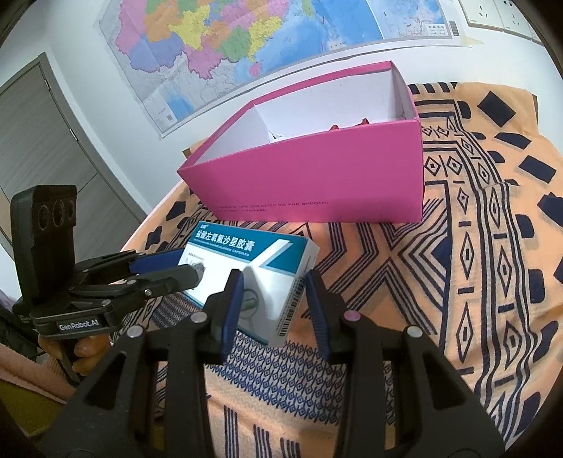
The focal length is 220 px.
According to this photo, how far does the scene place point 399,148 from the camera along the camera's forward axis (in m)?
0.13

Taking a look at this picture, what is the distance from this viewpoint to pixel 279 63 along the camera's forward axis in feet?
1.17

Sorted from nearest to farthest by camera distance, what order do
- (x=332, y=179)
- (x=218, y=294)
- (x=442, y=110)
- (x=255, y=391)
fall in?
1. (x=218, y=294)
2. (x=255, y=391)
3. (x=332, y=179)
4. (x=442, y=110)

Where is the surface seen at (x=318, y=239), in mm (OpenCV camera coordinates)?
(47, 18, 221)

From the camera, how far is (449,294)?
0.376ft

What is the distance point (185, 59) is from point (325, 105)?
1.282 ft

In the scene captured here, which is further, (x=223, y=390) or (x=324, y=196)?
(x=324, y=196)

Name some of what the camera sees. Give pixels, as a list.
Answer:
- pink knitted sleeve (25, 369)

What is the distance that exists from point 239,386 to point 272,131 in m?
0.45

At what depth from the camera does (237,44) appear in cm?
34.5

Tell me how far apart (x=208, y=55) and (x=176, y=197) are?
0.36 metres

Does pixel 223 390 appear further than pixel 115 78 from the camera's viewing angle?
No

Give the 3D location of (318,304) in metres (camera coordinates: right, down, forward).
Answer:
(0.020, 0.036, 0.087)

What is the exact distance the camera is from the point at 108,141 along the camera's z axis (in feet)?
3.09

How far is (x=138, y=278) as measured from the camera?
0.401 ft

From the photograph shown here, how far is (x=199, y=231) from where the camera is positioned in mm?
181

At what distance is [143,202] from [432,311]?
5.181 ft

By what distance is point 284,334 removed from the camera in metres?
0.11
